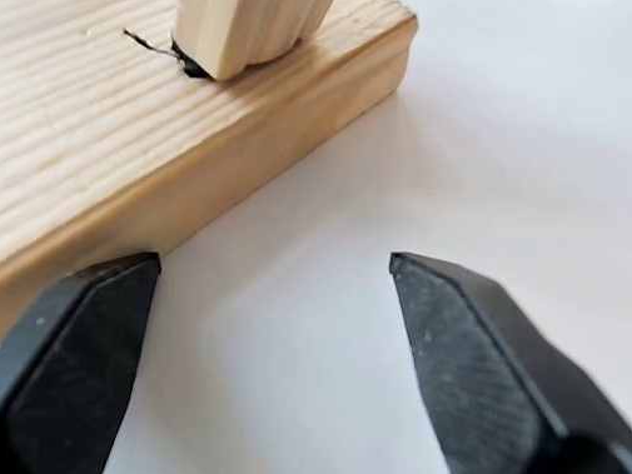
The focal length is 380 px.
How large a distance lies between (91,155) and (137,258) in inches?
1.00

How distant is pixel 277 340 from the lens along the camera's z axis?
9.5 centimetres

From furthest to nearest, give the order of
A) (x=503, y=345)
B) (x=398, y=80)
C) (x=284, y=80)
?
(x=398, y=80), (x=284, y=80), (x=503, y=345)

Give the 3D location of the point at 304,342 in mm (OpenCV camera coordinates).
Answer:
(-3, 27, 96)

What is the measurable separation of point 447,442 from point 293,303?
4.6cm

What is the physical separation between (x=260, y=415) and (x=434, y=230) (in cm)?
7.3

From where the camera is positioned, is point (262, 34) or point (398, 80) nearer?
point (262, 34)

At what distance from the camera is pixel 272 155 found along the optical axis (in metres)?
0.111

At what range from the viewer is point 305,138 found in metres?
0.120

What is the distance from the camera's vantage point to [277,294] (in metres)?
0.102

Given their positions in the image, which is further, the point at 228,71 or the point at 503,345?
the point at 228,71

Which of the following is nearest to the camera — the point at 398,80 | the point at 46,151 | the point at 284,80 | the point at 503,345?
the point at 503,345

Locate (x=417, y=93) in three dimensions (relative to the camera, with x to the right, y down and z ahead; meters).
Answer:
(0.038, -0.054, 0.147)

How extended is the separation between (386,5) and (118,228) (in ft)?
0.353

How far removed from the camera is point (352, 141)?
0.134 metres

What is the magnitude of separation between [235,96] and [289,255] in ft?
0.147

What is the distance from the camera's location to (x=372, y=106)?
14.3 centimetres

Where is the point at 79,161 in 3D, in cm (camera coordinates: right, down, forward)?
(-5.2, -1.6, 8.0)

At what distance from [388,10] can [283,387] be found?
0.383 feet

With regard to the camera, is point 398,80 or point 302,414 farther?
point 398,80

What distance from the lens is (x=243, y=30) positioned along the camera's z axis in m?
0.086

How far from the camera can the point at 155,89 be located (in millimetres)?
93

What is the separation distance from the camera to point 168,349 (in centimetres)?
9.0
